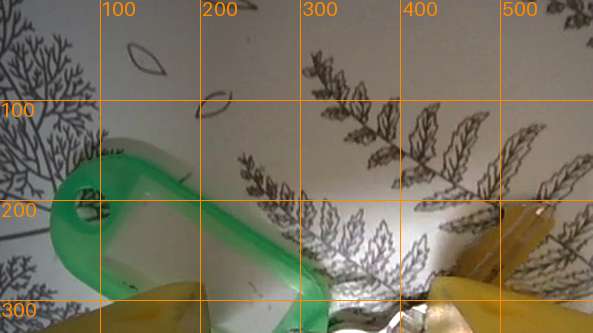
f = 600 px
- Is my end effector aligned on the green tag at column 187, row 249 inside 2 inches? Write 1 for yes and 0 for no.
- 1
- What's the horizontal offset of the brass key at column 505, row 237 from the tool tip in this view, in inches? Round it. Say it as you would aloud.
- one inch right
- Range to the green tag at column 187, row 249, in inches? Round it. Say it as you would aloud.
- four inches
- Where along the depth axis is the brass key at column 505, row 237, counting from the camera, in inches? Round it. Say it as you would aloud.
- four inches
